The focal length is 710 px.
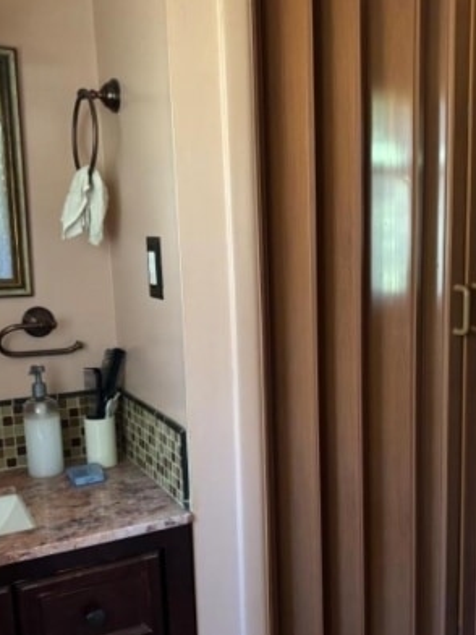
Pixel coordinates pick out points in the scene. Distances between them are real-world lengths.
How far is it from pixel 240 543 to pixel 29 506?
454mm

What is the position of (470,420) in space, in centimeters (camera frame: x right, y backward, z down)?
(57, -171, 25)

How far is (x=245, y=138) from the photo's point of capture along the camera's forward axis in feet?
4.48

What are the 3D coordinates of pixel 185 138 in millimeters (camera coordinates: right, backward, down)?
(-94, -1332, -325)

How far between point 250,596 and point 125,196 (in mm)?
924

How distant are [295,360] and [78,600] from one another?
0.64 meters

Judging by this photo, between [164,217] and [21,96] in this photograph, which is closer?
[164,217]

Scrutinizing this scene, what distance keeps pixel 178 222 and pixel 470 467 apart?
0.96 m

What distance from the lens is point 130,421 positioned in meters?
1.75

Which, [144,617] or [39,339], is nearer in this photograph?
[144,617]

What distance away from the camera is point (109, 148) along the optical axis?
171cm

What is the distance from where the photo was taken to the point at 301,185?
1.45 metres

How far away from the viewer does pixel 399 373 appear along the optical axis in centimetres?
159

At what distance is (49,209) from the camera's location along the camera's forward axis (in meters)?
1.78

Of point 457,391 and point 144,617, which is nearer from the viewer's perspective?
point 144,617

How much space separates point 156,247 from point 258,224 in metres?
0.23

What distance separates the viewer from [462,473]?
1712 mm

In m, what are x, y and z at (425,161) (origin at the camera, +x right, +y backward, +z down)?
(0.41, -1.58, -0.34)

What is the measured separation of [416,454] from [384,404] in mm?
149

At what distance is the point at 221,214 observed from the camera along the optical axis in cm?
136

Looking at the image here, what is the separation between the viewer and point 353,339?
153 centimetres
